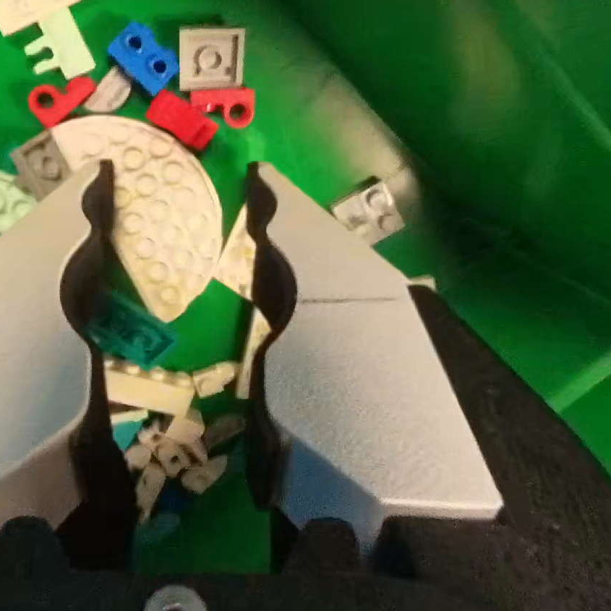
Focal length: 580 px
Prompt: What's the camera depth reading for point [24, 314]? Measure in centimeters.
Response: 8.3 cm.

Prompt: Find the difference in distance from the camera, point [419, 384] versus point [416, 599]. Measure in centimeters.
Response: 2.5 cm.

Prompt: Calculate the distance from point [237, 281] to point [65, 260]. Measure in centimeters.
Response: 7.8 cm.

